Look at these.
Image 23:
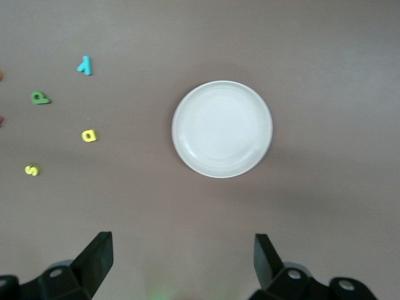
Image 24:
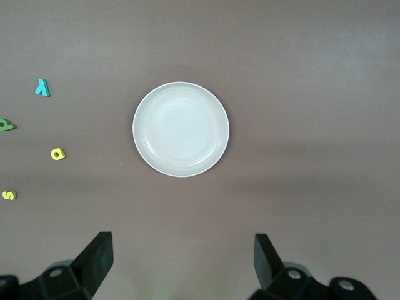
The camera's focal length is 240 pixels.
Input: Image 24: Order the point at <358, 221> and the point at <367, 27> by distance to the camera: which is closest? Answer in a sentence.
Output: The point at <367, 27> is in front.
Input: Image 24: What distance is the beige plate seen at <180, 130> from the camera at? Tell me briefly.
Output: Maybe 0.518 m.
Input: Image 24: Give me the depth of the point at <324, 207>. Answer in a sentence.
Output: I'd estimate 0.568 m.
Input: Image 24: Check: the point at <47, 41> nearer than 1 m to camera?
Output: Yes.
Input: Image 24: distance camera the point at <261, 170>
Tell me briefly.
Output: Maybe 0.545 m.
